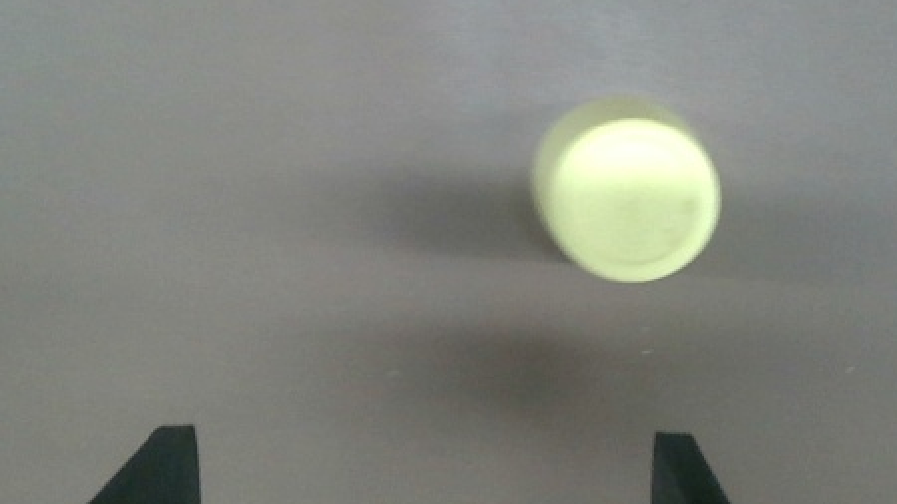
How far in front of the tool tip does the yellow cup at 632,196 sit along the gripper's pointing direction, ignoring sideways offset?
9.9 centimetres

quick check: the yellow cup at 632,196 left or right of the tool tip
right

